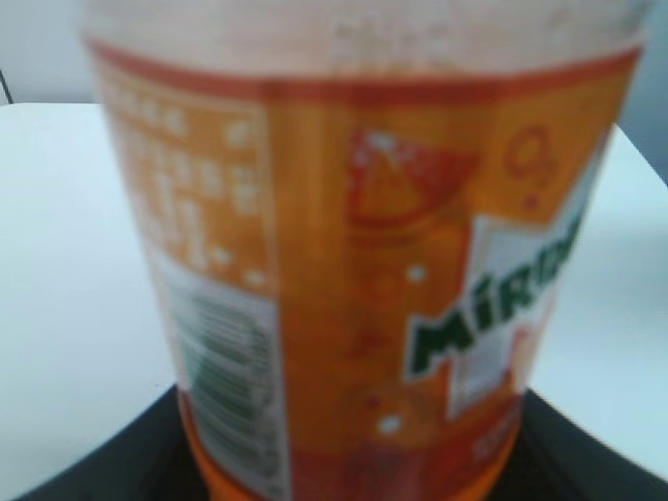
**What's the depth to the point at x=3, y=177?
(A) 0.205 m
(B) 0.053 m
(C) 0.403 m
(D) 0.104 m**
(C) 0.403 m

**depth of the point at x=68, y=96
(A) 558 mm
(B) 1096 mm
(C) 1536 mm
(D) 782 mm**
(A) 558 mm

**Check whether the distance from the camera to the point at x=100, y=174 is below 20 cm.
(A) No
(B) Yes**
(A) No

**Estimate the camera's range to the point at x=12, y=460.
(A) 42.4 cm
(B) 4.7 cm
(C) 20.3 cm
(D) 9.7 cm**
(C) 20.3 cm

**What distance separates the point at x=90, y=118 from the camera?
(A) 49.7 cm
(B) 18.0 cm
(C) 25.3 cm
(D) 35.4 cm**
(A) 49.7 cm

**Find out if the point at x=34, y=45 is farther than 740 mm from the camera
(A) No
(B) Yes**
(A) No

